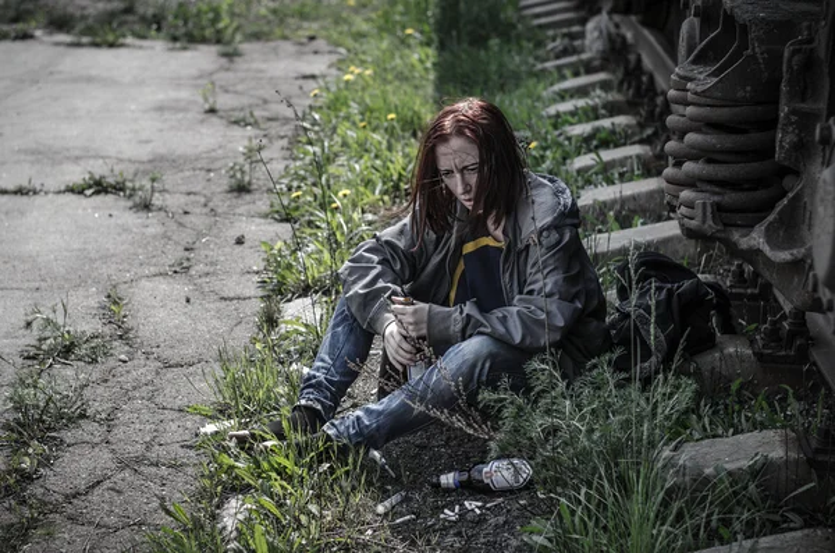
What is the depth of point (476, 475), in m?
3.449
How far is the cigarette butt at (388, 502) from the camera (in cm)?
343.8
